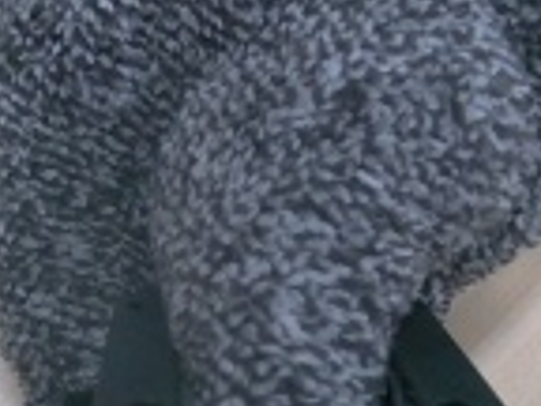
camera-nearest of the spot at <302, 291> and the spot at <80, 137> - The spot at <302, 291>.
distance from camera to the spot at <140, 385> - 3.0 inches.
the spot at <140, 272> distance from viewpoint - 3.9 inches.
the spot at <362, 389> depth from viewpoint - 3.0 inches.
